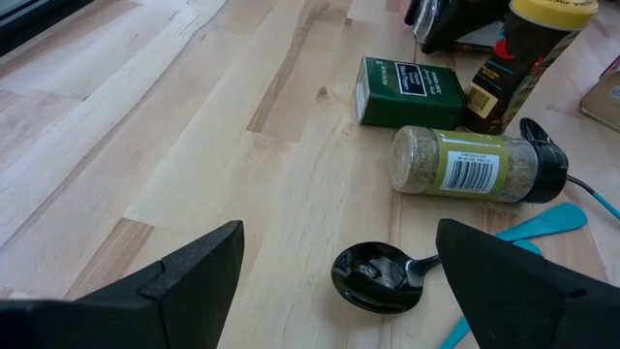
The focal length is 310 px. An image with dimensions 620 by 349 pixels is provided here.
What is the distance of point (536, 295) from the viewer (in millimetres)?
65

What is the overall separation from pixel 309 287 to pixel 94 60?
0.277 metres

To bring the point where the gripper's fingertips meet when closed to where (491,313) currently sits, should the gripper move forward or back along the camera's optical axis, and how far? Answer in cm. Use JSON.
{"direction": "back", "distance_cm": 3.0}

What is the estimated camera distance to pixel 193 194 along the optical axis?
206 mm

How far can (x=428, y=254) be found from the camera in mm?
197

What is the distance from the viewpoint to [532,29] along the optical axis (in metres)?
0.198

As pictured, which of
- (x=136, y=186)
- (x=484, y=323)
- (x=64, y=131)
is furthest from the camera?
(x=64, y=131)

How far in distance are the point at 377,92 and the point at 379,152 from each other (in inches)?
1.82

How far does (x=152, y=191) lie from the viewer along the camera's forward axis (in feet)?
0.669

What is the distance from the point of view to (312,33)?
347mm

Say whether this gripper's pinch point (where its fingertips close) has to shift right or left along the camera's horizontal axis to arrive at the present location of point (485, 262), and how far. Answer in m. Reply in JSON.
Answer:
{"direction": "right", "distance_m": 0.035}

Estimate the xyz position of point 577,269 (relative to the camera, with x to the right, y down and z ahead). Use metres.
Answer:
(0.171, 0.060, 0.200)

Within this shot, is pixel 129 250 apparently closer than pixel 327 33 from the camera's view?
Yes

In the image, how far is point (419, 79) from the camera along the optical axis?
0.257 meters

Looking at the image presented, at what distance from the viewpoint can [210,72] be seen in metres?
0.286

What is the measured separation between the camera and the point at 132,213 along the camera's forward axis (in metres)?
0.193

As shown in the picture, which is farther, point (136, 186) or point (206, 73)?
point (206, 73)

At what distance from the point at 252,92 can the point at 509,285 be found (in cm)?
24.6

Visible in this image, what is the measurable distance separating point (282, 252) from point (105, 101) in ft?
0.633

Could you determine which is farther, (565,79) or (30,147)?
(565,79)

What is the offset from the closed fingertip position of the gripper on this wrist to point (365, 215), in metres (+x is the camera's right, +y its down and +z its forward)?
(0.025, 0.006, 0.100)

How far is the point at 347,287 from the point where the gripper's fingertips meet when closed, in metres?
0.053

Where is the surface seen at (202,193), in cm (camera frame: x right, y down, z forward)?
(-7.3, 1.0, 20.7)

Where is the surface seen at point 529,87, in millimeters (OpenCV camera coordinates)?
(157, -65, 225)

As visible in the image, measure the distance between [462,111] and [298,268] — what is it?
0.176 m

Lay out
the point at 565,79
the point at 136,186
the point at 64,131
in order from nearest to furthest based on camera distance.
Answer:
1. the point at 136,186
2. the point at 64,131
3. the point at 565,79

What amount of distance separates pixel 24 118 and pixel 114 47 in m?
0.107
